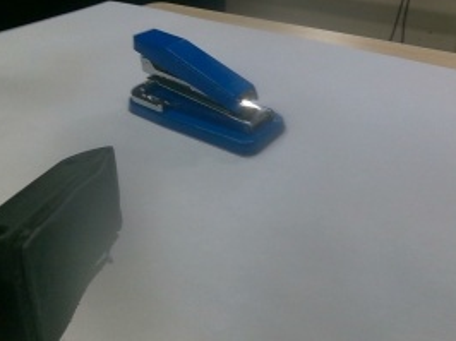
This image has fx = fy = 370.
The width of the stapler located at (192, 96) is 0.06 m.
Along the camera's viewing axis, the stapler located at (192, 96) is 0.28 m out.
